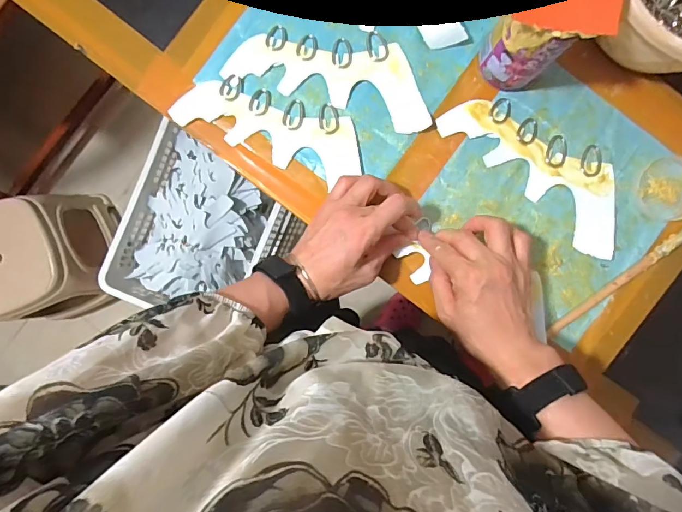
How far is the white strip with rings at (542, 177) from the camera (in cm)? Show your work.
Endpoints: (444, 112), (613, 254)
Physical size ≈ 22.6 cm
Size in the image = √((613 - 444)² + (254 - 112)²) = 221 px
Focal length ≈ 430 px
Depth = focal length · physical size / size in the image = 430 · 22.6 / 221 = 44.0 cm
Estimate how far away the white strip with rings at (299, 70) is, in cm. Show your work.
Endpoints: (230, 56), (431, 118)
Physical size ≈ 22.0 cm
Size in the image = √((431 - 230)² + (118 - 56)²) = 210 px
Depth = focal length · physical size / size in the image = 430 · 22.0 / 210 = 45.0 cm
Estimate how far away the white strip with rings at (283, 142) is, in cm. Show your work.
Endpoints: (182, 95), (360, 174)
Physical size ≈ 20.3 cm
Size in the image = √((360 - 182)² + (174 - 95)²) = 195 px
Depth = focal length · physical size / size in the image = 430 · 20.3 / 195 = 44.8 cm
